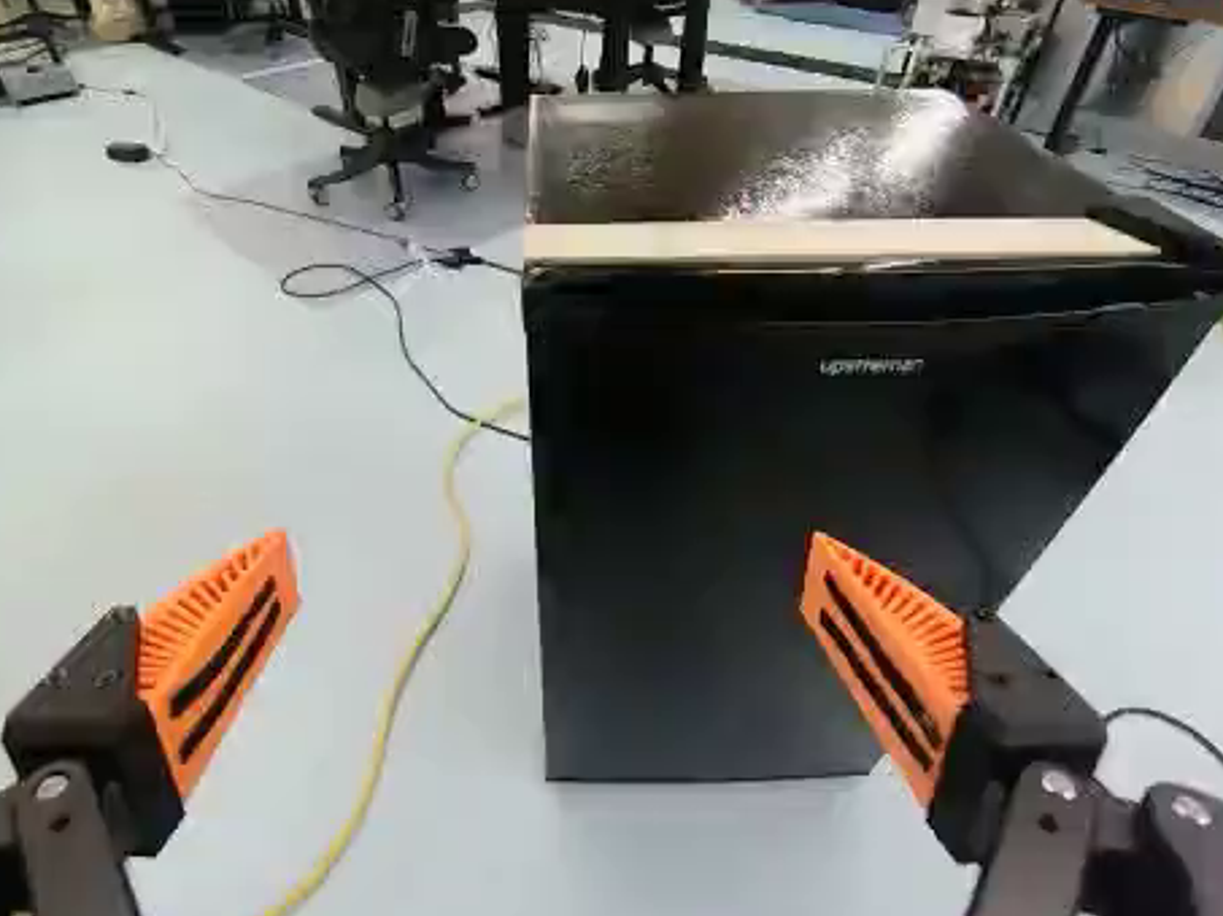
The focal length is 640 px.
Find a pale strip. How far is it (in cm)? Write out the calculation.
Location: (849, 241)
Edge pixels: (524, 245), (1129, 237)
Size in the image = sqrt((1129 - 524)^2 + (245 - 237)^2) = 605 px
Physical size: about 41.6 cm
Distance = focal length * physical size / size in the image = 640 * 41.6 / 605 = 44.0 cm
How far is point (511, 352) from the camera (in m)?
1.704
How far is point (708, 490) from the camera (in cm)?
51.5
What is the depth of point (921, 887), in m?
0.806
